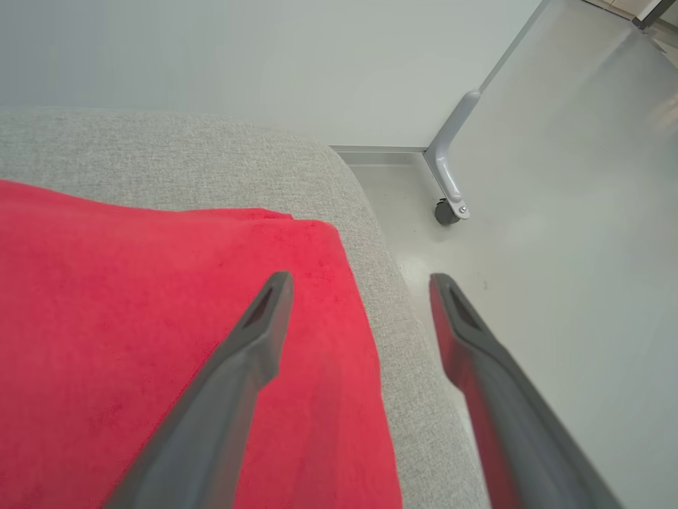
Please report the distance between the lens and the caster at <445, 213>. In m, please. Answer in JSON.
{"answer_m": 0.785}
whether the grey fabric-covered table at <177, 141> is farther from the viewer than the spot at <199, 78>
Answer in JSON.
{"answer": false}
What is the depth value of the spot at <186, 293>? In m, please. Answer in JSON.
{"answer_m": 0.148}
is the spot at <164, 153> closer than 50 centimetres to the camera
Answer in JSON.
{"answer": true}
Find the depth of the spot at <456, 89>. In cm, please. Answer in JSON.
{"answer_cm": 67.6}
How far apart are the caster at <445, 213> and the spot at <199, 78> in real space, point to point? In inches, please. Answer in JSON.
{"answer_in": 21.7}
